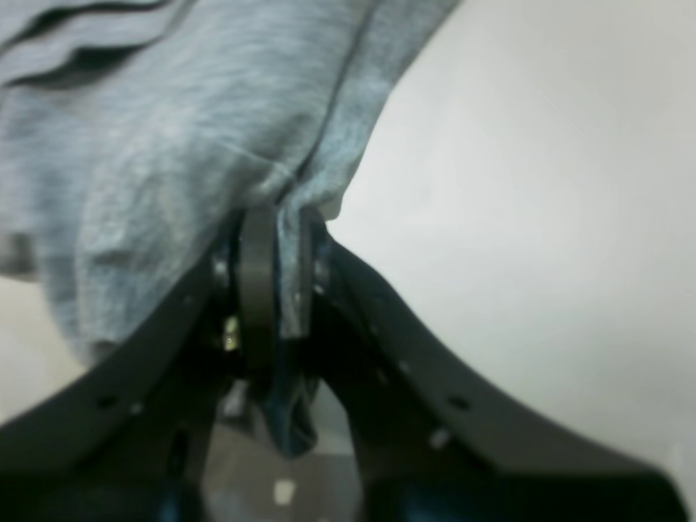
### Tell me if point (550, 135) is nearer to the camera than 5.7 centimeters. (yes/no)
No.

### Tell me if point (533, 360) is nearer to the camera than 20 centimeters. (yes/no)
Yes.

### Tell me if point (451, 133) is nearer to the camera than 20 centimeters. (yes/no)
Yes.

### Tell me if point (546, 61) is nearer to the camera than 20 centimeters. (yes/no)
Yes.

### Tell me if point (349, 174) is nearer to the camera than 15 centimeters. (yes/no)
Yes.

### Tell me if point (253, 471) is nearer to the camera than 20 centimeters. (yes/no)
Yes.

